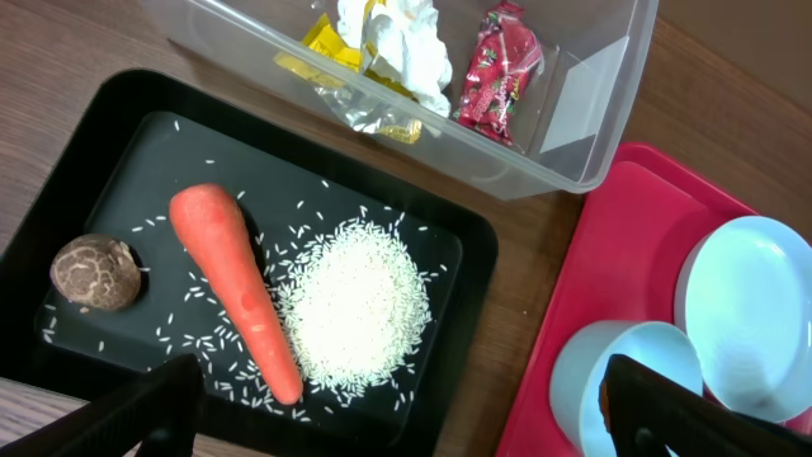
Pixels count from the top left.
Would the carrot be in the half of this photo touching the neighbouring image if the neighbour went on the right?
no
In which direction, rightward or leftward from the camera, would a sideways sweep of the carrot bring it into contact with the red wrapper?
rightward
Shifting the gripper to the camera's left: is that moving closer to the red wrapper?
no
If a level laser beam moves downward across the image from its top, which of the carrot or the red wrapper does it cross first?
the red wrapper
